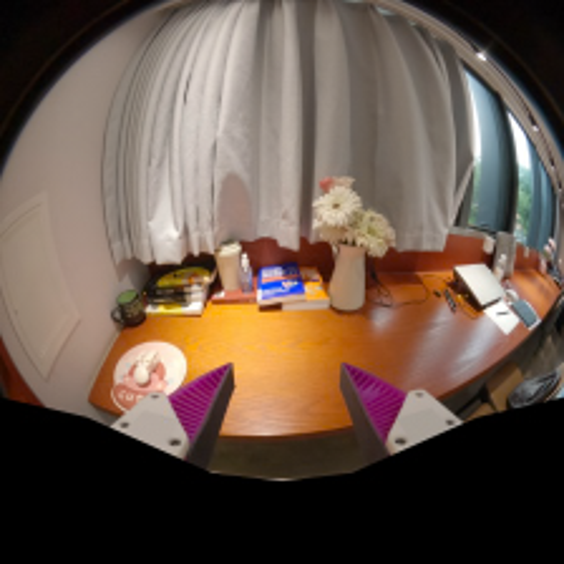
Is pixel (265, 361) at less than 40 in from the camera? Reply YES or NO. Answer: YES
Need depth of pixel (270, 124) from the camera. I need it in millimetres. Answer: 568 mm
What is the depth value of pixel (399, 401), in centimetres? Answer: 9.1 cm
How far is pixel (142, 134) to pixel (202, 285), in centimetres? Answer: 52.0 cm
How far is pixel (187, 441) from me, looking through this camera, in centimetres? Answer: 6.4 cm
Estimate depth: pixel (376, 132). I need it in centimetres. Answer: 59.0 cm
